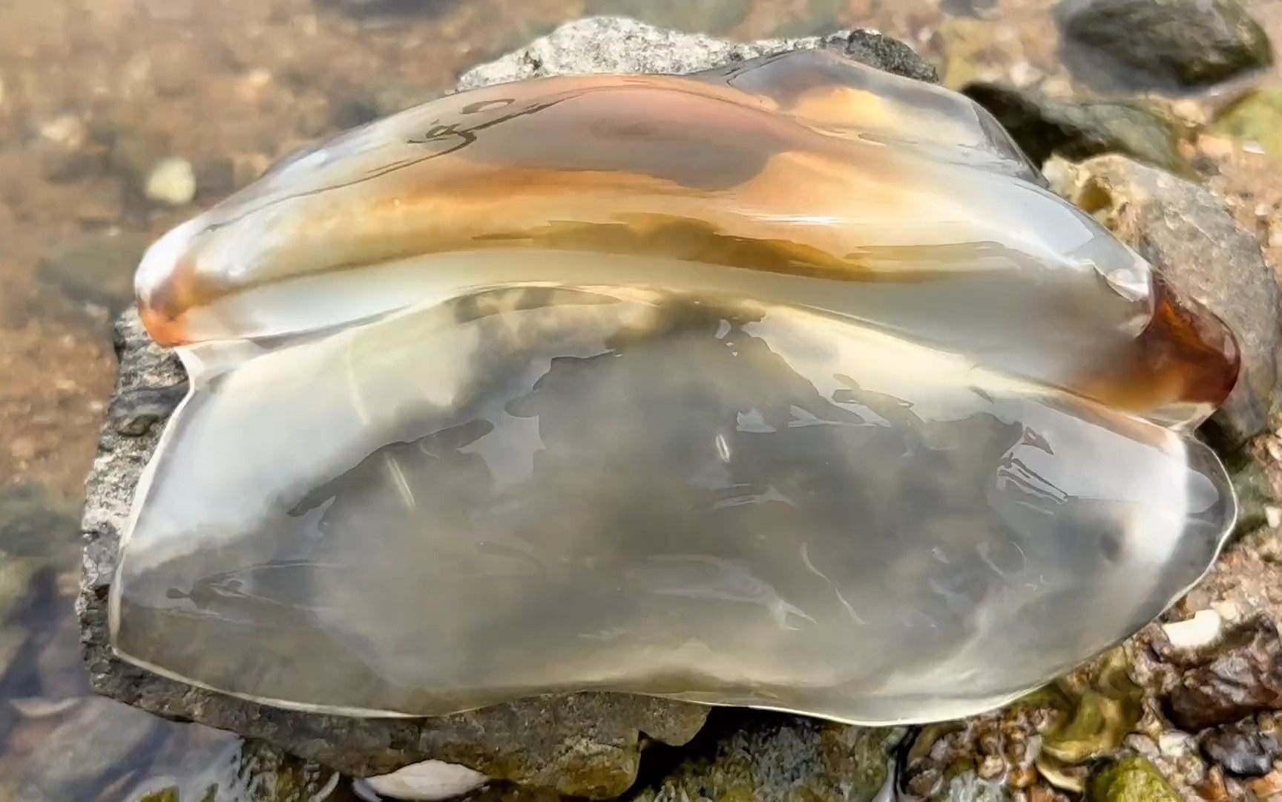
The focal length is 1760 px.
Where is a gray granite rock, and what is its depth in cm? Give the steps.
Pixel: (475, 737)
Endpoints: (288, 750), (699, 37)
Size in pixels = sqrt((699 - 288)^2 + (750 - 37)^2) = 823 px
Real size ≈ 11.5 cm
Distance from the camera = focal length * real size / size in pixels = 1760 * 11.5 / 823 = 24.6 cm
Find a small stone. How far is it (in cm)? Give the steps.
Pixel: (1082, 127)
Endpoints: (964, 91), (1177, 148)
Size in pixels = sqrt((1177 - 964)^2 + (148 - 91)^2) = 220 px
Real size ≈ 4.2 cm
Distance from the camera = focal length * real size / size in pixels = 1760 * 4.2 / 220 = 33.6 cm
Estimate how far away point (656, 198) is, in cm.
21.8
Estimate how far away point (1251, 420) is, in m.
0.286
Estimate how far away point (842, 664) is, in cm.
22.7
